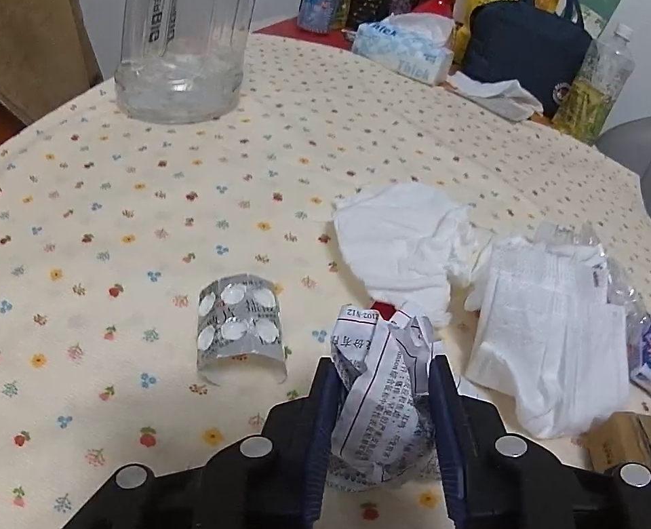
Looking at this photo, what's the depth of the flowered tablecloth located at (42, 305)? In millimeters, please. No need to be exact. 171
From this vantage point, how far off is the tissue box located at (405, 47)? In millimeters, please. No need to be exact. 534
Give the 3D distance separating the navy bag located at (530, 34) and the tissue box located at (405, 47). In millimeters, please. No need to be exact. 258
What's the range from the camera to the navy bag located at (530, 34)? In millimeters, please. No need to be exact. 579
From the camera, how far is the silver blister pack located at (242, 332)? In millimeters, please. No need to be exact. 160
Now find how far the silver blister pack located at (242, 332) is from the flowered tablecloth located at (42, 305). In millimeters, please. No need to be exact. 110
Give the depth of the point at (534, 100) relative to the camera. In millimeters, please. No need to be exact. 632
how far apart the point at (175, 67) and the point at (534, 100)
In millimeters, please. No need to be exact. 608
